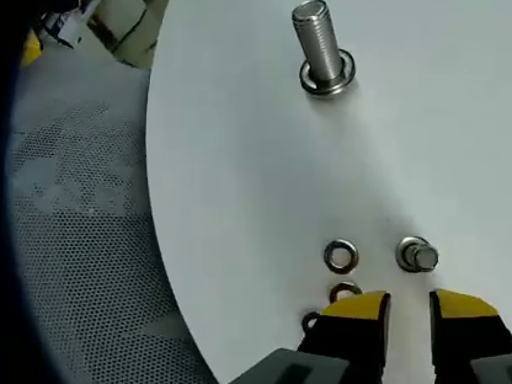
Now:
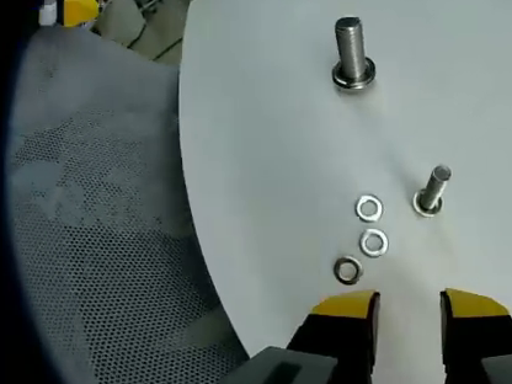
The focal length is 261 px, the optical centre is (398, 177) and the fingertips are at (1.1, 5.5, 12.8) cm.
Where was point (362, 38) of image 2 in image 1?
[332, 30]
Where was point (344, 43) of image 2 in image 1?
[307, 37]
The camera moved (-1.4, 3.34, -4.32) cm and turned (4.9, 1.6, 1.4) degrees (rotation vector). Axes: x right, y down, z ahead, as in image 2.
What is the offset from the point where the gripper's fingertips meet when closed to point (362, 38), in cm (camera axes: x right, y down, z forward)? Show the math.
Match in image 1: (332, 30)
Lens distortion: too large to triangulate
Depth ≈ 16.6 cm
Right of the camera ≈ -2.5 cm
Down from the camera ≈ -9.9 cm
From the fingertips = (right, down, depth) − fingertips = (-2.5, -9.9, 16.6) − (1.1, 5.5, 12.8) = (-3.6, -15.4, 3.8) cm
Between the fingers? no
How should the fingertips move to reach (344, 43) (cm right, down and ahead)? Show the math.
Match in image 1: (307, 37)
Lens distortion: too large to triangulate
Depth ≈ 16.4 cm
Right of the camera ≈ -3.8 cm
Down from the camera ≈ -9.5 cm
From the fingertips = (right, down, depth) − fingertips = (-3.8, -9.5, 16.4) − (1.1, 5.5, 12.8) = (-4.9, -15.0, 3.6) cm
Between the fingers? no
